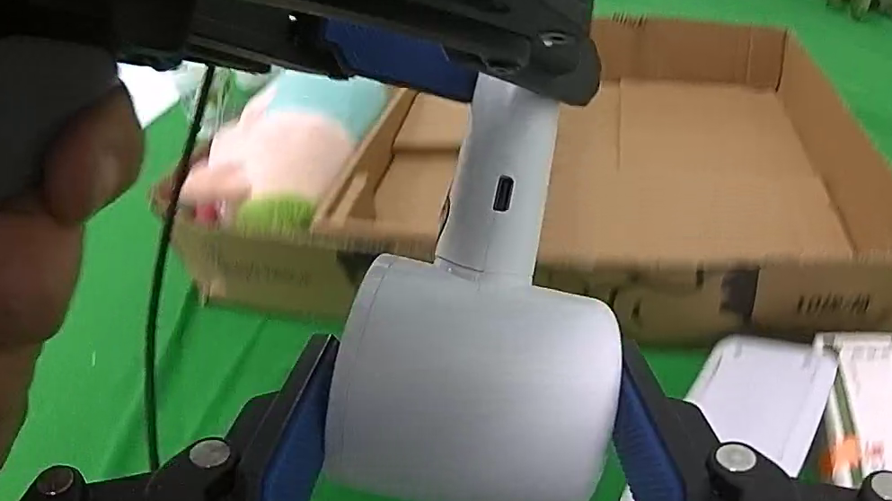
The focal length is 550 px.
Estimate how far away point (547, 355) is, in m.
0.105
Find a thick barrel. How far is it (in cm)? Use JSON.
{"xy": [476, 395], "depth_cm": 10.1}
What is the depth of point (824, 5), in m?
0.789
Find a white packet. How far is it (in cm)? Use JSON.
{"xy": [763, 395], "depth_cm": 18.4}
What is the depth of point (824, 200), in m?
0.324
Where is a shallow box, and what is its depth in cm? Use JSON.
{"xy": [862, 260], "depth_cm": 18.6}
